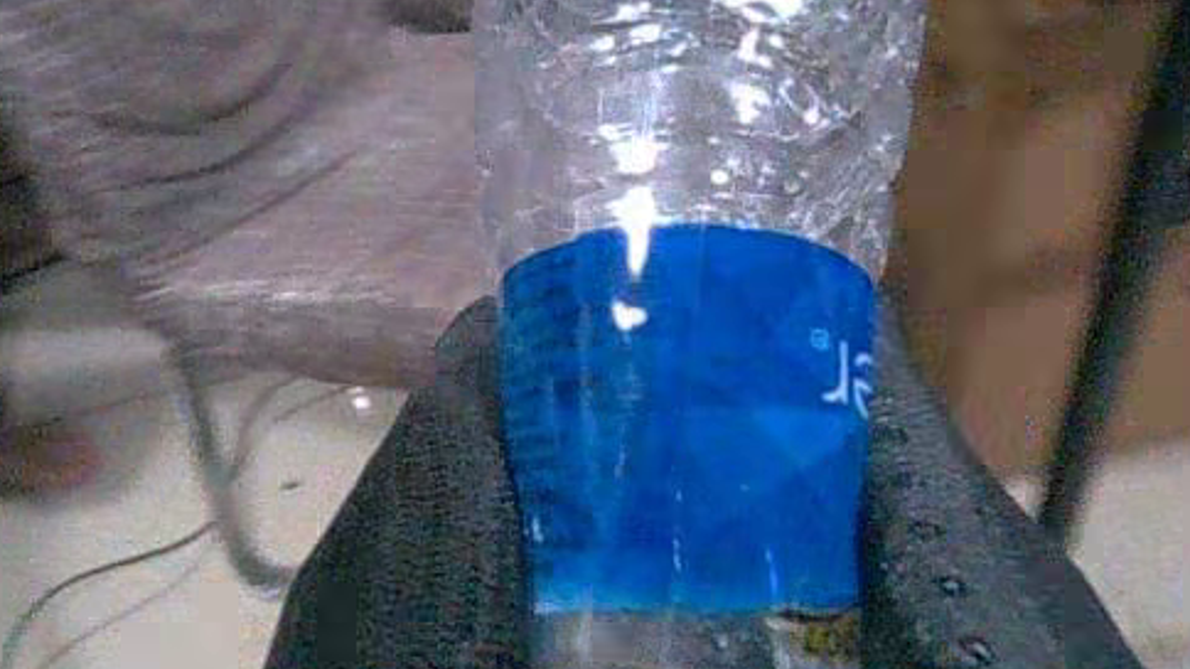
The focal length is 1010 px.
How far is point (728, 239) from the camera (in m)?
0.07
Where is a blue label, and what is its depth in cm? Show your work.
Pixel: (687, 380)
Edge pixels: (688, 227), (688, 608)
Size in the image = 608 - 227 = 381 px
Actual size ≈ 2.5 cm
Distance from the camera = focal length · actual size / size in the image = 1010 · 2.5 / 381 = 6.6 cm
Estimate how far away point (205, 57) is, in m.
0.75
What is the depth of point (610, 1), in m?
0.08
